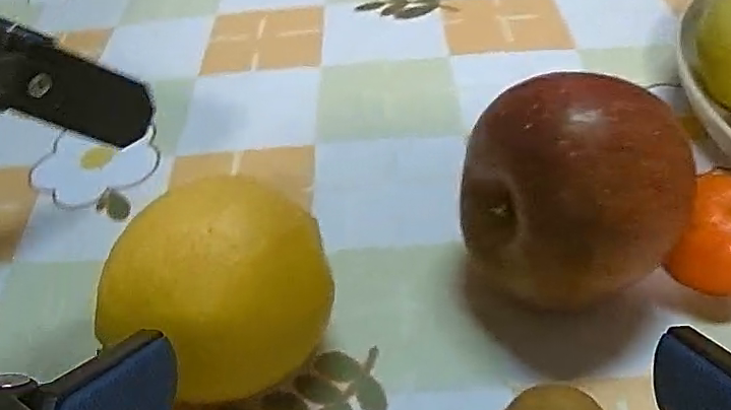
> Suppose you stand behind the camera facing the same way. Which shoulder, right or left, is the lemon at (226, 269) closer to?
left
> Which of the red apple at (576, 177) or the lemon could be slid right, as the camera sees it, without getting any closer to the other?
the red apple
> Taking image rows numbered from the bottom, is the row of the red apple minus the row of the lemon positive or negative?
positive
